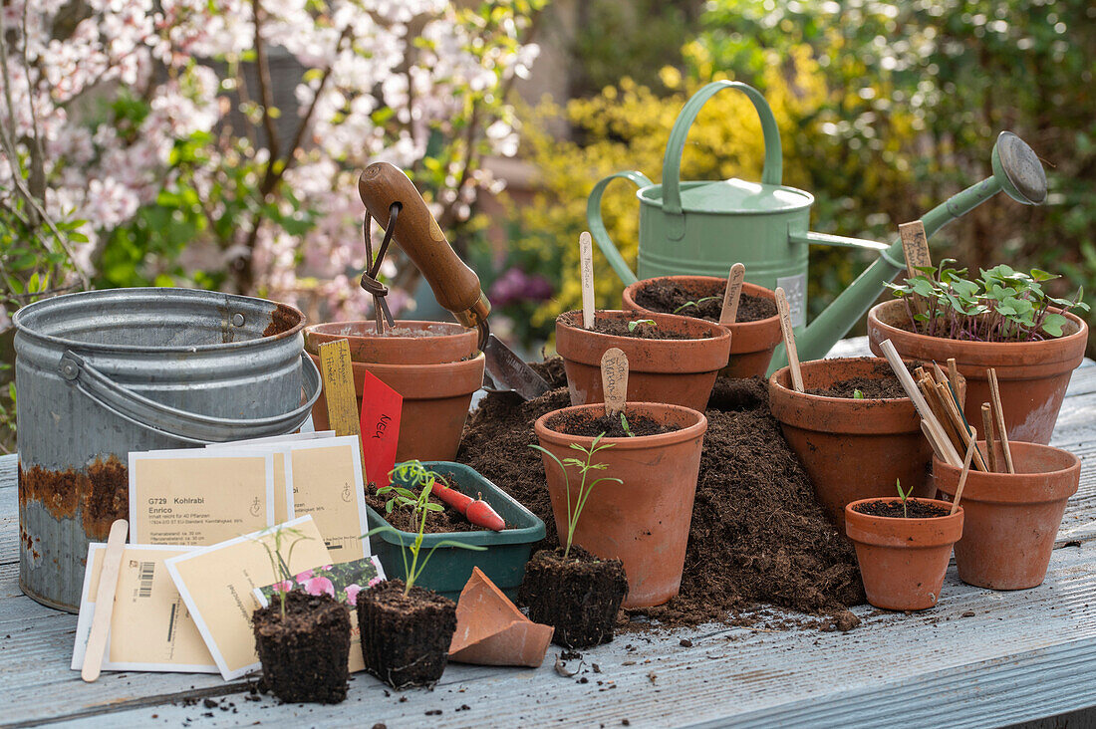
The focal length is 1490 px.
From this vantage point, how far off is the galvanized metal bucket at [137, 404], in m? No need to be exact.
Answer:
0.92
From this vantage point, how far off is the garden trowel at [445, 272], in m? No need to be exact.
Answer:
1.10
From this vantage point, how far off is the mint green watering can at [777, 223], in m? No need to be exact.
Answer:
1.30
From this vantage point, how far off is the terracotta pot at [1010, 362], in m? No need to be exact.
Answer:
1.07
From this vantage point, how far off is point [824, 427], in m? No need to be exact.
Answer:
1.02
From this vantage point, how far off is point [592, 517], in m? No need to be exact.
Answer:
0.96
